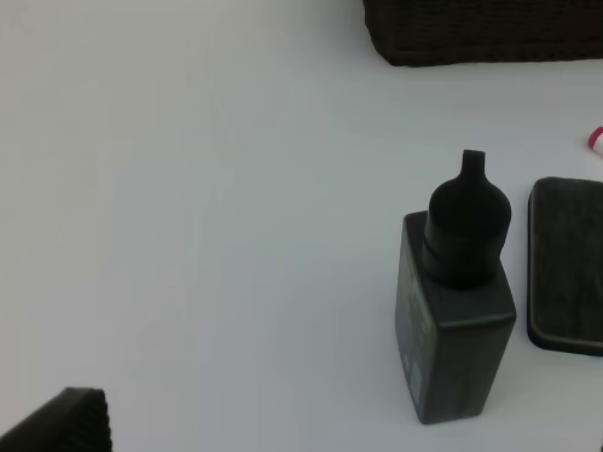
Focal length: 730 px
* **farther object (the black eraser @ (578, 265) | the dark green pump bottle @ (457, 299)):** the black eraser
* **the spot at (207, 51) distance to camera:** 554 mm
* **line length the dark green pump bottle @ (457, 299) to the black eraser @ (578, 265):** 137 mm
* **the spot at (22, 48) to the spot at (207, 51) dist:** 139 mm
